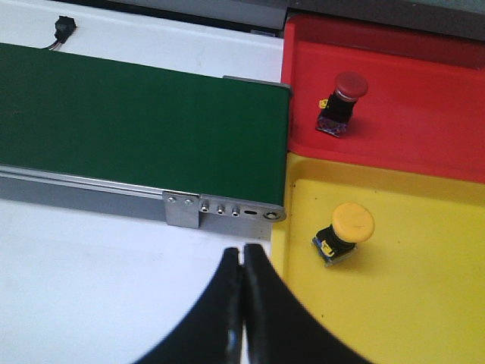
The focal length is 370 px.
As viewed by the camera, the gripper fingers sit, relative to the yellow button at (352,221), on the left.
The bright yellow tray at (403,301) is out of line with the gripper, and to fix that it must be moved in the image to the left.
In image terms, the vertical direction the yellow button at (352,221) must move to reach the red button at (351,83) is up.
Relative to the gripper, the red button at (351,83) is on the right.
